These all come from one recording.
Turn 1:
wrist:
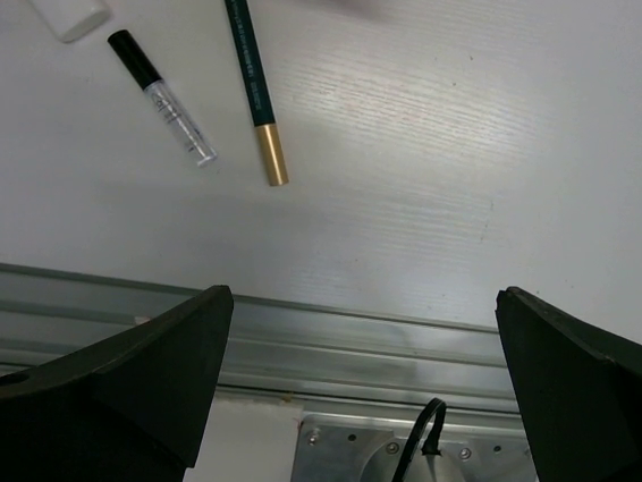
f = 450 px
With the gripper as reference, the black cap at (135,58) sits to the left.
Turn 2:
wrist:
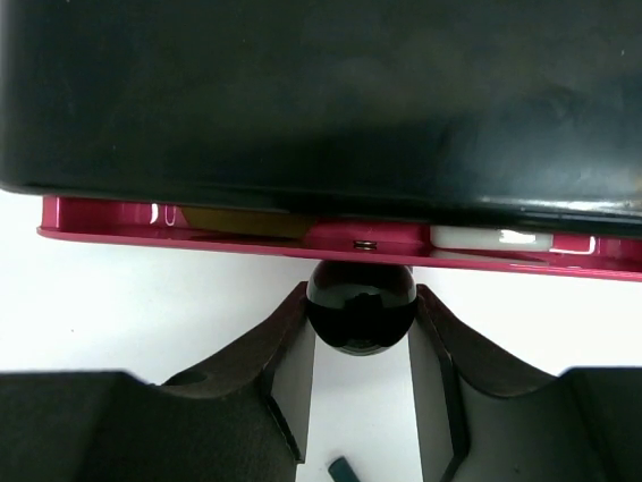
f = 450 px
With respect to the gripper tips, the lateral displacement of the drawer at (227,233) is 35 mm to the left.
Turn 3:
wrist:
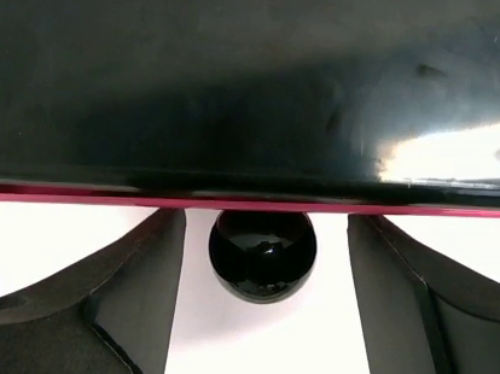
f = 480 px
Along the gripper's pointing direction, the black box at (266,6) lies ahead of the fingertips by 10 mm.
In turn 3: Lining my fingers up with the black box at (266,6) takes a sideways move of 1 mm to the right.
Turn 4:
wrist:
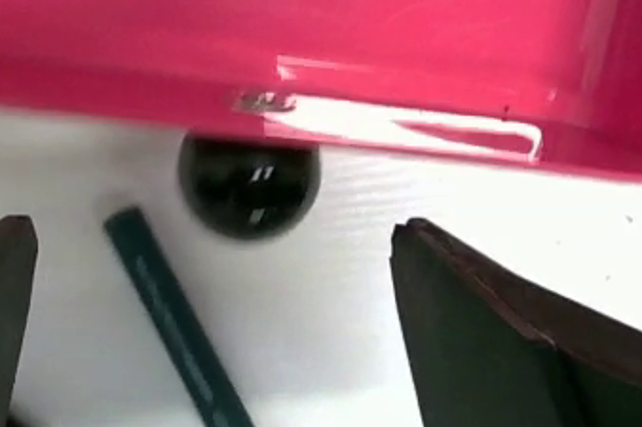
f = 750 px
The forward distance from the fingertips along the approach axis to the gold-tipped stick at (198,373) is 10 mm.
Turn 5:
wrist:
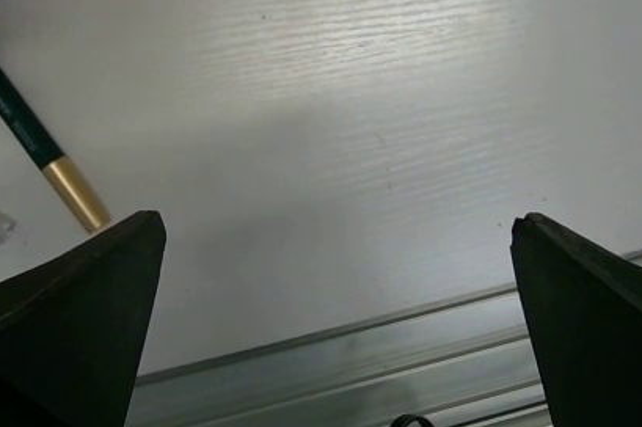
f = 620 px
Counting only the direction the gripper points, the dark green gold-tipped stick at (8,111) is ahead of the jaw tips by 124 mm.
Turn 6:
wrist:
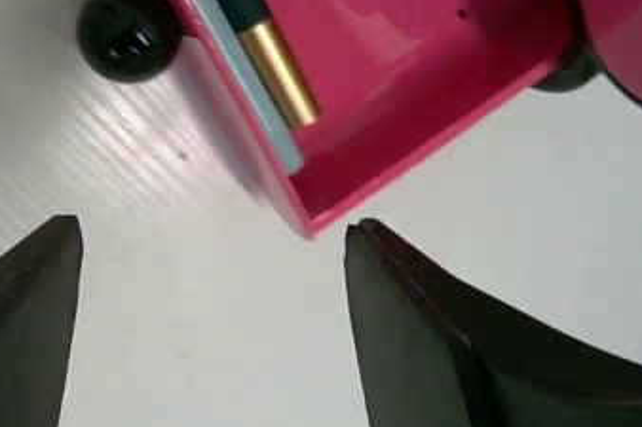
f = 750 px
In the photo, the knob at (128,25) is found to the left of the gripper.
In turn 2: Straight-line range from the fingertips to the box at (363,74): 79 mm.
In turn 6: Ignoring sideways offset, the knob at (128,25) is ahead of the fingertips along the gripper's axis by 74 mm.
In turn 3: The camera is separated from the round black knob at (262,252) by 131 mm.
